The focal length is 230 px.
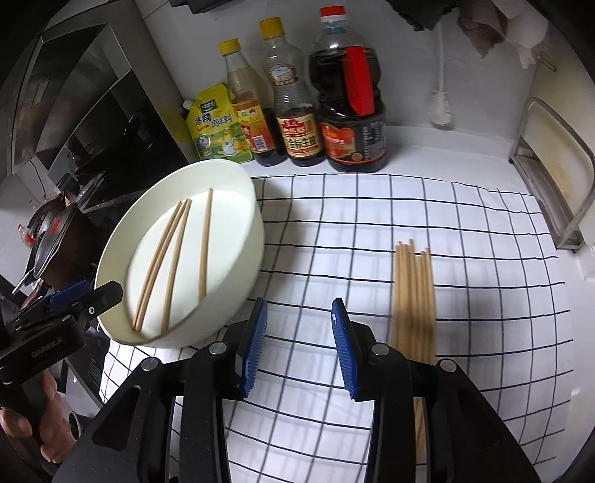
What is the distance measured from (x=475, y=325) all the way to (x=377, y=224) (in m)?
0.171

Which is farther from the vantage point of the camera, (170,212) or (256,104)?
(170,212)

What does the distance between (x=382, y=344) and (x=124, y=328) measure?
316 millimetres

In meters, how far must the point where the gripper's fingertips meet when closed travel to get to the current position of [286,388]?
0.119

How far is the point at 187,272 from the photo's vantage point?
276 mm

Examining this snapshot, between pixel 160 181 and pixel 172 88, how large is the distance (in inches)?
8.04

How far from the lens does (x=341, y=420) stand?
16.9 centimetres

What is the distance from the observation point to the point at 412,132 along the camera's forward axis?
12.91 inches

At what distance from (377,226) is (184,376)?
0.857 feet

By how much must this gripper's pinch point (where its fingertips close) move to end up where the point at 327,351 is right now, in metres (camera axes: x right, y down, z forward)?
(0.027, 0.060, 0.081)

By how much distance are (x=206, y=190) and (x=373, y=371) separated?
1.219 ft

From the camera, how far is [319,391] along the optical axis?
19.1 centimetres

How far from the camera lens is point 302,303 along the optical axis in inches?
9.63

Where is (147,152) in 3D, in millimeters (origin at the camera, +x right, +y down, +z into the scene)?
(-333, -222, 384)

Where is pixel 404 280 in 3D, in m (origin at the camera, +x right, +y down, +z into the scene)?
(0.114, 0.029, 0.227)

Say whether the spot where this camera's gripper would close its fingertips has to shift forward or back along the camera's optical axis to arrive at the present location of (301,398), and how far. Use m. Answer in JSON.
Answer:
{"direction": "forward", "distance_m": 0.061}

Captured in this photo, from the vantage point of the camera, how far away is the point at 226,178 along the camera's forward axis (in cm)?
32.2

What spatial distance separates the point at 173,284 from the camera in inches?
10.63

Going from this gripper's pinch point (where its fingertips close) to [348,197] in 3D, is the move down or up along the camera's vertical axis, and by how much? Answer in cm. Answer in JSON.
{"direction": "up", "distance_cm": 11.1}

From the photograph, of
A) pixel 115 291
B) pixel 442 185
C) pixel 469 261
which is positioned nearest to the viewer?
pixel 115 291

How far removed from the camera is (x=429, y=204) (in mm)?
258

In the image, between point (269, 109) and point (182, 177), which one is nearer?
point (269, 109)

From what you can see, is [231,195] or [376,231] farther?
[231,195]

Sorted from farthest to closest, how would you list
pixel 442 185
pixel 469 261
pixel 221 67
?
1. pixel 221 67
2. pixel 442 185
3. pixel 469 261

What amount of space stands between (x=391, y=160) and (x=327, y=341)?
0.987ft

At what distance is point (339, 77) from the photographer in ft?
0.732

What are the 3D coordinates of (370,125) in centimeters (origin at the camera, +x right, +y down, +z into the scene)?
(9.5, -17.0, 26.0)
